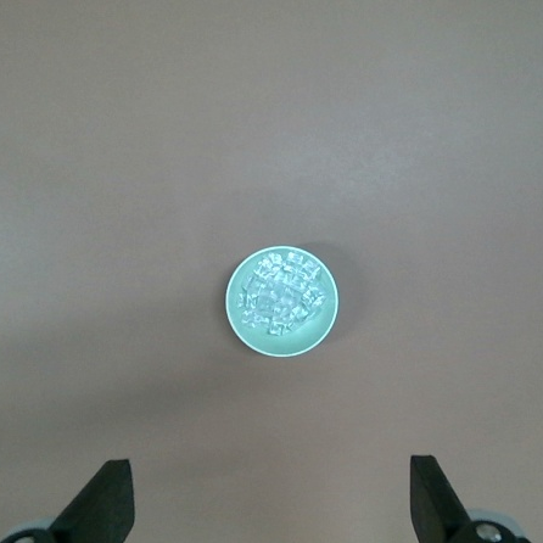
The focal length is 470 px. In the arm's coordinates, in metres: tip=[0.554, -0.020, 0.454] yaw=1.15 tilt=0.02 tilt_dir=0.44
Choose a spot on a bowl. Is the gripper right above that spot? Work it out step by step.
Bowl: at (283, 303)
Going straight down, the gripper lands at: (285, 297)
Error right in the image ≈ -0.003 m
Error up in the image ≈ -0.008 m
Image right, in the arm's axes = (cos(yaw), sin(yaw)) = (cos(1.15), sin(1.15)) = (0.408, 0.913)
Image up, in the arm's axes = (-sin(yaw), cos(yaw)) = (-0.913, 0.408)
Move = error right * image right + error up * image up = -0.003 * (0.408, 0.913) + (-0.008) * (-0.913, 0.408) = (0.006, -0.006) m
Target = tip + move = (0.554, -0.020) + (0.006, -0.006) = (0.560, -0.026) m
Distance to move = sqrt(0.006^2 + (-0.006)^2) = 0.008 m
Lined up (within 0.02 m)? 0.008 < 0.02, so yes
